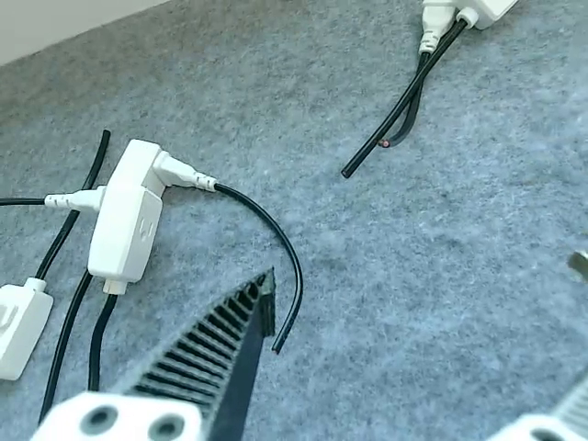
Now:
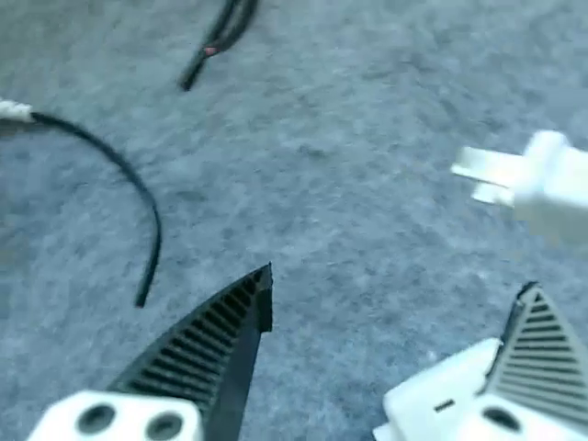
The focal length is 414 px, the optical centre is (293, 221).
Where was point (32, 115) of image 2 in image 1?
[215, 185]
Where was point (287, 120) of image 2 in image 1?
[427, 212]
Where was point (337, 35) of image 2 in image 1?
[480, 148]
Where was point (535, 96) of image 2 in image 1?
out of view
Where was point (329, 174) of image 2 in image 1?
[465, 262]
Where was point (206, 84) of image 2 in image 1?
[358, 176]
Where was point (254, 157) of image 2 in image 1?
[393, 239]
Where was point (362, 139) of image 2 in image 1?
[500, 235]
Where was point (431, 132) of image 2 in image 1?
[572, 238]
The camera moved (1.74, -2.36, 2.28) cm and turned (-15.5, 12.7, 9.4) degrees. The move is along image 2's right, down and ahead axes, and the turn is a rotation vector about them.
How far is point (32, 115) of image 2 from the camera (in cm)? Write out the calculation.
In image 1: (215, 185)
Lens distortion: small
With the camera's turn undone = (215, 185) rotated by (15.5, -12.7, -9.4) degrees = (90, 83)
Parallax in x = 90 - 32 = 58 px
Pixels from centre = 90 - 293 = -203 px
Depth = (focal length * move right - pixels from centre * move ahead) / parallax = (414 * 1.74 - (-203) * 2.28) / 58 = (720.36 - (-462.84)) / 58 = 1183.2 / 58 = 20.4 cm
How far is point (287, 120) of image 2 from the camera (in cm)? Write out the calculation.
In image 1: (427, 212)
Lens distortion: small
With the camera's turn undone = (427, 212) rotated by (15.5, -12.7, -9.4) degrees = (322, 85)
Parallax in x = 322 - 287 = 35 px
Pixels from centre = 322 - 293 = 29 px
Depth = (focal length * move right - pixels from centre * move ahead) / parallax = (414 * 1.74 - 29 * 2.28) / 35 = (720.36 - 66.12) / 35 = 654.24 / 35 = 18.7 cm
